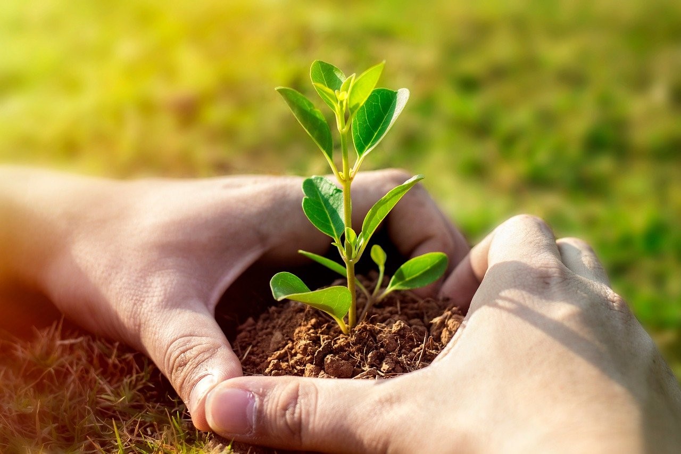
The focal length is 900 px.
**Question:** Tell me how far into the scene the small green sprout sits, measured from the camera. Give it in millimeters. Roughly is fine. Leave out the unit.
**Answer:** 348

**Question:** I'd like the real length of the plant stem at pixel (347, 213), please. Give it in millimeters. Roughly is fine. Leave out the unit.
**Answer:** 81

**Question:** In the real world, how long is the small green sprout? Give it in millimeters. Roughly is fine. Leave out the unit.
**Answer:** 96

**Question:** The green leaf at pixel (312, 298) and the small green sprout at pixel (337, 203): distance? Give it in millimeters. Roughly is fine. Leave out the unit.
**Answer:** 42

